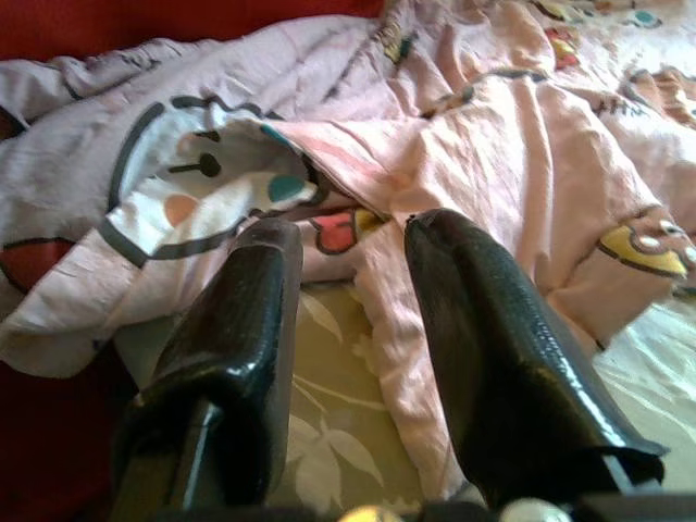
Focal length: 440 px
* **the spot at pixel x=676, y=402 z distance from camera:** 11 in
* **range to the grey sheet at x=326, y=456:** 11 in
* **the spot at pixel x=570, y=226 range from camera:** 12 in
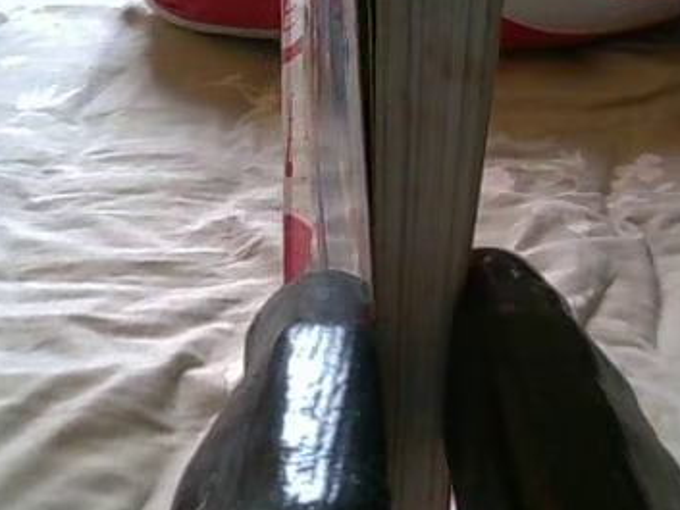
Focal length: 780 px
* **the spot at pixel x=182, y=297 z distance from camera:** 20 in
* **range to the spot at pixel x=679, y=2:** 27 in
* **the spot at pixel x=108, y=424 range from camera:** 17 in
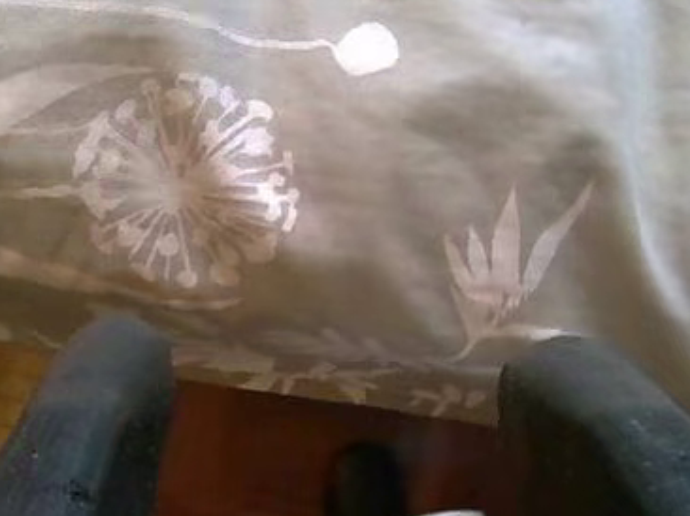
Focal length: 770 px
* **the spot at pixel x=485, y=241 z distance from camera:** 11 in
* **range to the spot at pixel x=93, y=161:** 11 in
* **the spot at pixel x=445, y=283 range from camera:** 11 in
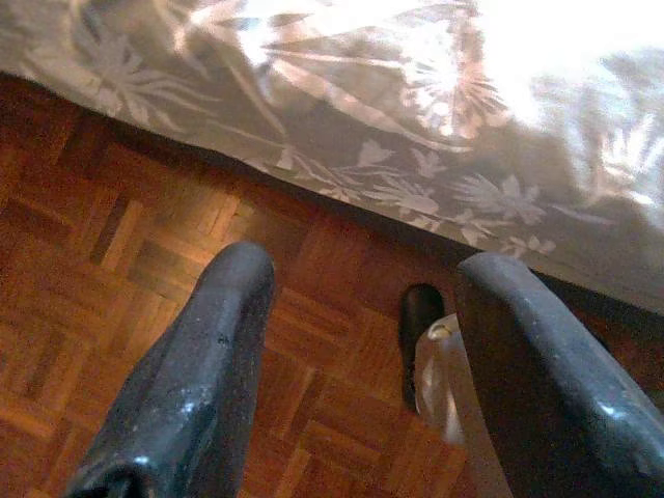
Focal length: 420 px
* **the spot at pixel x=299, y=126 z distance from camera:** 13 in
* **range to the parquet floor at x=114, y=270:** 28 in
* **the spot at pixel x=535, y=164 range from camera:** 11 in
